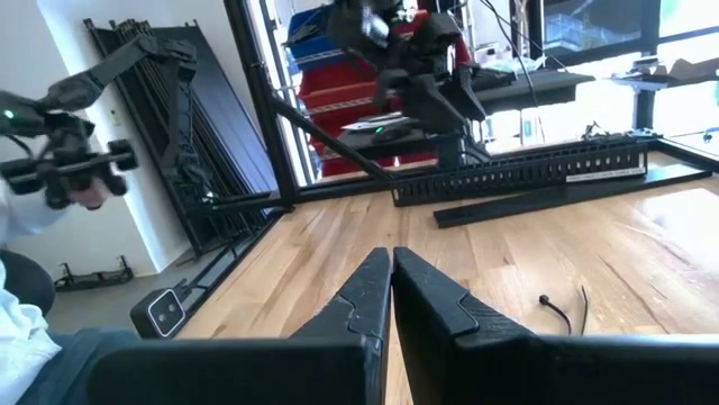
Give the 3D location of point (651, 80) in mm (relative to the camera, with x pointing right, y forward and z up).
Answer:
(1422, 1762, 604)

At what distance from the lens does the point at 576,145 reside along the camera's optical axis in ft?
2.30

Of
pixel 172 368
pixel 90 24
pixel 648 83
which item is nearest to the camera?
pixel 172 368

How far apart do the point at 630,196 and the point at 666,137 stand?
0.24 metres

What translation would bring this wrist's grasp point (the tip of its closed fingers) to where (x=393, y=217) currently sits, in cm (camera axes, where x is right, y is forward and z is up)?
(4.7, 51.9, -0.5)

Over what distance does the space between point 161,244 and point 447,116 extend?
267.9 cm

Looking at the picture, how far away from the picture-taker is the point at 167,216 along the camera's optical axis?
270.0cm

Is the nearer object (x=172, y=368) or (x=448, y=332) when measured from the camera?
(x=172, y=368)

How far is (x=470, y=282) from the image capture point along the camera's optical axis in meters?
0.40

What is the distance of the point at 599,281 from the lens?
361 mm

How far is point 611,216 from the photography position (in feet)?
1.55

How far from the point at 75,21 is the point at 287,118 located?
2.33m

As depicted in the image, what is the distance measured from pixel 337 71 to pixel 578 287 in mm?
2284

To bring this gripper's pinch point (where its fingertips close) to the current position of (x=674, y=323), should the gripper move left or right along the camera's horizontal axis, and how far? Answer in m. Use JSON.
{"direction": "right", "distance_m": 0.246}

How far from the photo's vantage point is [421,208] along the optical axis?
25.15 inches

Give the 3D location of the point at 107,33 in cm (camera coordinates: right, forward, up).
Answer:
(-166.5, 236.6, 112.1)

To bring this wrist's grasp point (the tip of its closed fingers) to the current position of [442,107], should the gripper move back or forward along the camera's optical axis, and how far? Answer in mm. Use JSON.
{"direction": "forward", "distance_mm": 339}

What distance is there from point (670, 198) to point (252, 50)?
29.20 inches

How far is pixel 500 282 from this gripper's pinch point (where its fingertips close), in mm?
323

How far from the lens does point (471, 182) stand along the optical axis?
0.63 metres

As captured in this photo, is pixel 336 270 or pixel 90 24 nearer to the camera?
pixel 336 270

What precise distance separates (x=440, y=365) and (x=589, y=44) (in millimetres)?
3500

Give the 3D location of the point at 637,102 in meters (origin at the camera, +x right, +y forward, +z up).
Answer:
(1.795, 2.332, 0.653)

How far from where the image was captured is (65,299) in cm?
254.5

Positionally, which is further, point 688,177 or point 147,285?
point 147,285

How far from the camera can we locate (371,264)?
0.291 feet

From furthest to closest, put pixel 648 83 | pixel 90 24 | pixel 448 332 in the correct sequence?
pixel 90 24, pixel 648 83, pixel 448 332
